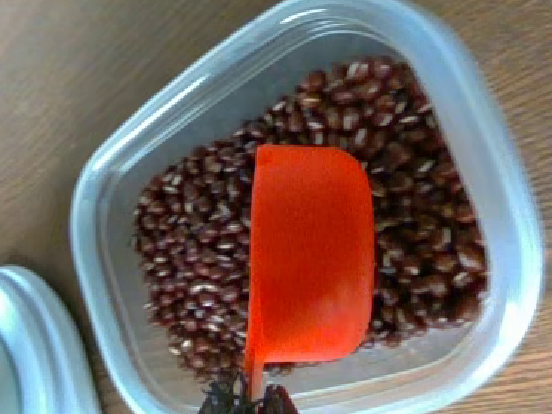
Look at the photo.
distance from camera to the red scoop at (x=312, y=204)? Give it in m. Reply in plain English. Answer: The depth is 0.102m.
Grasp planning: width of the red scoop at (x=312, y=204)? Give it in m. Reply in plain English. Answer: Around 0.026m, I'd say.
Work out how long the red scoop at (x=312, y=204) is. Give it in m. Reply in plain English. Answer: Somewhere around 0.048m.
